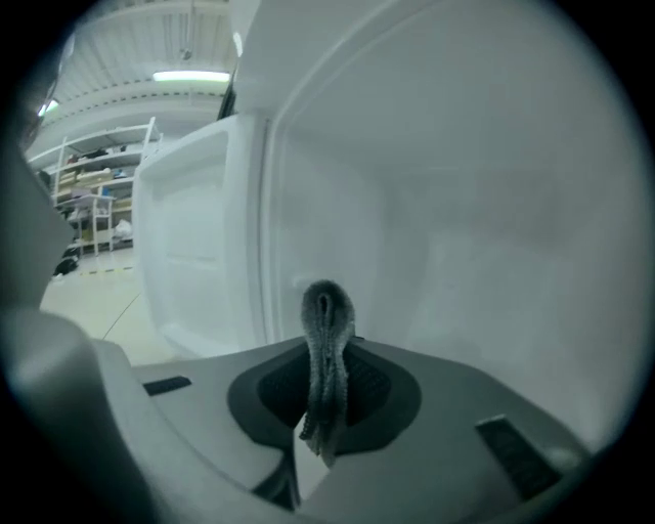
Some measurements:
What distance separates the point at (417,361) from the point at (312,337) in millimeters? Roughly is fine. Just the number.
60
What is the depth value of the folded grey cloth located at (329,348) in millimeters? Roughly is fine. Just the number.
86
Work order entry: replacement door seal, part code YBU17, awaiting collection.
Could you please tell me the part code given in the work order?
The part code is YBU17.
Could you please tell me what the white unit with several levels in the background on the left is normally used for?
Storing items
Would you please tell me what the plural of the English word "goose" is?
The plural of "goose" is "geese".
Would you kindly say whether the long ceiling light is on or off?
It is on
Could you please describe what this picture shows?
A gripper holds a folded grey cloth in front of a smooth white interior with an open door, while shelves and a lit ceiling light appear in the room behind.
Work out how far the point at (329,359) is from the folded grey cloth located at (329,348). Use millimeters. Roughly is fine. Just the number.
7
